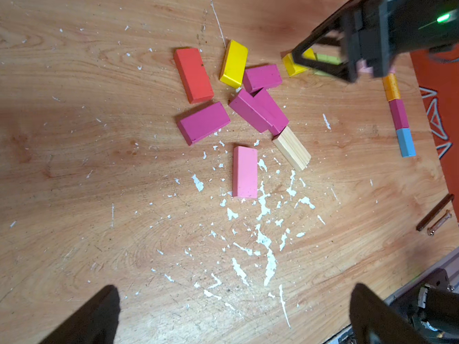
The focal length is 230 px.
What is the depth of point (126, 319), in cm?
21.6
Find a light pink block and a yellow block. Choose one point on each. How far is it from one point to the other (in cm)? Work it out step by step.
Light pink block: pixel (245, 155), depth ≈ 29.3 cm
Yellow block: pixel (232, 75), depth ≈ 30.6 cm
Difference in the image plane ≈ 10.2 cm
Depth difference = 30.6 - 29.3 = 1.3 cm
Straight-line distance = sqrt(difference in the image plane^2 + depth difference^2) = sqrt(10.2^2 + 1.3^2) = 10.3 cm
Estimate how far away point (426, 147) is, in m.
0.541
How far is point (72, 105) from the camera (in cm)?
22.7
